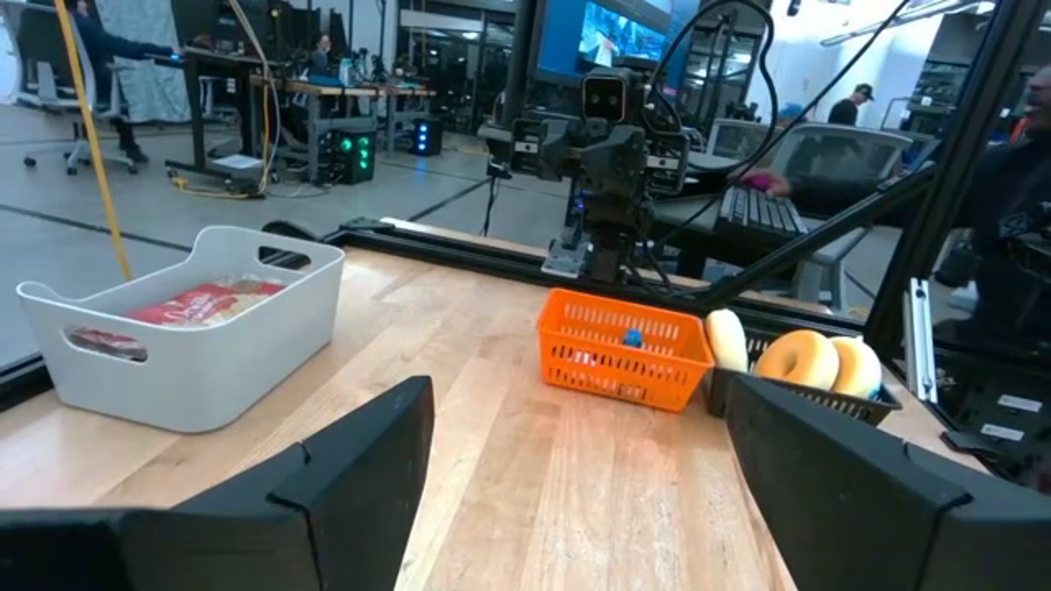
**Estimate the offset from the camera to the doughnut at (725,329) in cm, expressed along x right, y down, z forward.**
(17.2, 2.5, 46.8)

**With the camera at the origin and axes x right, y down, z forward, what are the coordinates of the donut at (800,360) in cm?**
(24.1, 5.3, 47.1)

